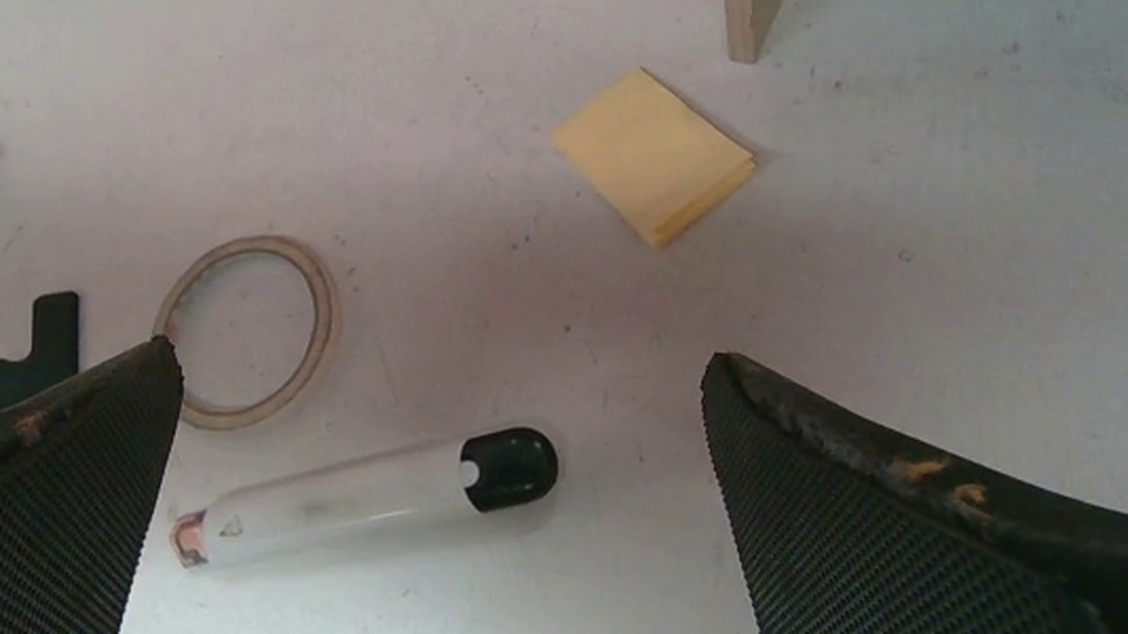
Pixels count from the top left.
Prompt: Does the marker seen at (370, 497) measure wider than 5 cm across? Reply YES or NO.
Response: NO

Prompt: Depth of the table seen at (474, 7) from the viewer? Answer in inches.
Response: approximately 16.5 in

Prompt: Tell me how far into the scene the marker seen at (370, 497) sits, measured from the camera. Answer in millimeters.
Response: approximately 315 mm

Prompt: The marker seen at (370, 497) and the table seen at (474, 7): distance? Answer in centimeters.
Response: approximately 24.4 cm

